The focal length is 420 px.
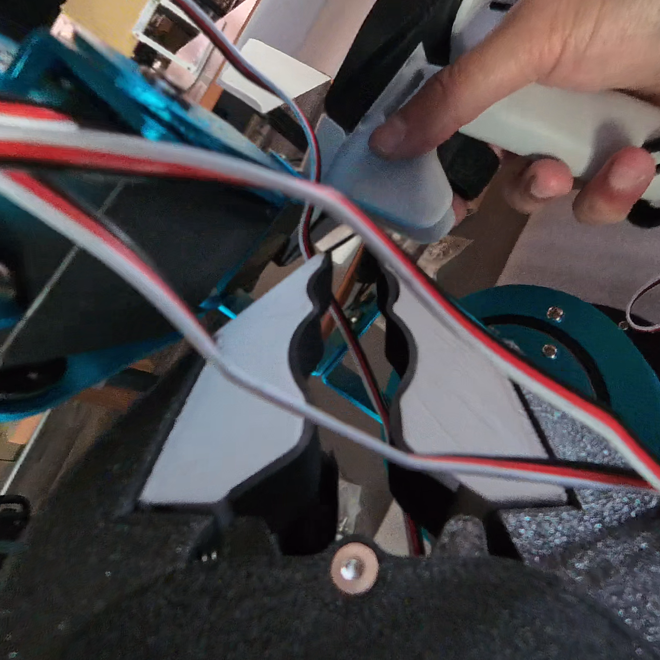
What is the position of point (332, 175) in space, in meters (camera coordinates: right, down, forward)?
(0.002, -0.061, 0.159)

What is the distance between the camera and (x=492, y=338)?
86 millimetres

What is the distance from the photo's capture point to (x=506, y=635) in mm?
48

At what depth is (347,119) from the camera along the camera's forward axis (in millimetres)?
149

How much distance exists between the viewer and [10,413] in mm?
74

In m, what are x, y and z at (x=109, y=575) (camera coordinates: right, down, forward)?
(-0.028, 0.031, 0.060)

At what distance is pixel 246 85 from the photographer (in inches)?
22.17

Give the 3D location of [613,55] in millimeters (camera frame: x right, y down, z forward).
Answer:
(87, -84, 115)

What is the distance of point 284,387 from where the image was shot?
3.31 inches

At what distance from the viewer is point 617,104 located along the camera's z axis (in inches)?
5.13

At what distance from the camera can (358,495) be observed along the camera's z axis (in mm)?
315

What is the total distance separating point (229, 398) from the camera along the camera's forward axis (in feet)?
0.272
